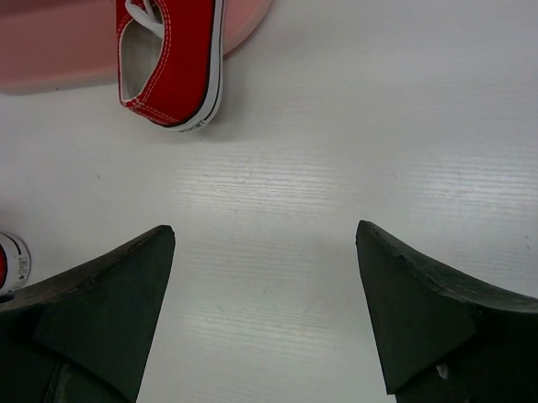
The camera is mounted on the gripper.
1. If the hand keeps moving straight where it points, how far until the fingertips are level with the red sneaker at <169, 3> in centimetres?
17.6
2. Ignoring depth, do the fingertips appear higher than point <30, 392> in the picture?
yes
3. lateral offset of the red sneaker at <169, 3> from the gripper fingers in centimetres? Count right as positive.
-6.8
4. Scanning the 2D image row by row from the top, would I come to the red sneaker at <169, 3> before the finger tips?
yes
